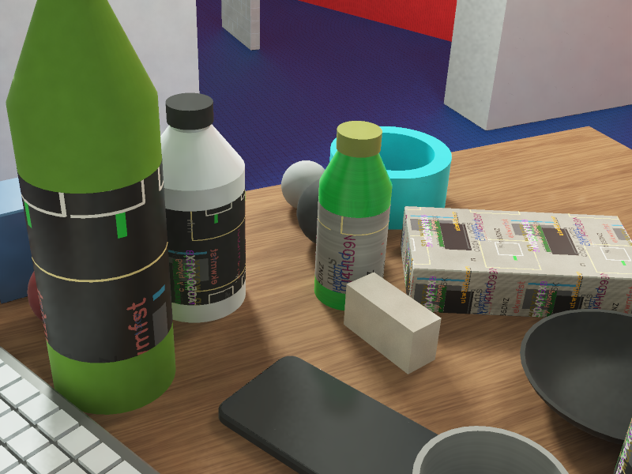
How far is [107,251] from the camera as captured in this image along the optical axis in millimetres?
427

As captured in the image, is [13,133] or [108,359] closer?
[13,133]

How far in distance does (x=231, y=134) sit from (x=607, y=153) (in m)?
1.558

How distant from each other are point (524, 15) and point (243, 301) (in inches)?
73.45

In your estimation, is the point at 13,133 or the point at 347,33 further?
the point at 347,33

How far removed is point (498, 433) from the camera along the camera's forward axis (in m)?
0.362

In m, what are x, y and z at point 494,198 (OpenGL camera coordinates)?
(0.163, 0.035, -0.736)

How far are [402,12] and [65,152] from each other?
9.623 feet

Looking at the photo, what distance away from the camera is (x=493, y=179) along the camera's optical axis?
0.769 metres

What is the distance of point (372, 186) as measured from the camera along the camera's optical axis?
536 millimetres

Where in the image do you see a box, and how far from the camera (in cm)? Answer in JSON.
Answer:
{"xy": [515, 261], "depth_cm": 57.7}

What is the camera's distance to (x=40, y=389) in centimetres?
48.0

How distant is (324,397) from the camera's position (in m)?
0.492

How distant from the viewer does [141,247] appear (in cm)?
43.8

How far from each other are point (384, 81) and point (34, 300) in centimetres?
226.5

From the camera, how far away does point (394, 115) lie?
2.441 m

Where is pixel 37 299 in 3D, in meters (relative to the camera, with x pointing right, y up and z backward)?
(-0.180, -0.041, -0.524)

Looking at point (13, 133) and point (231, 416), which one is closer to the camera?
point (13, 133)
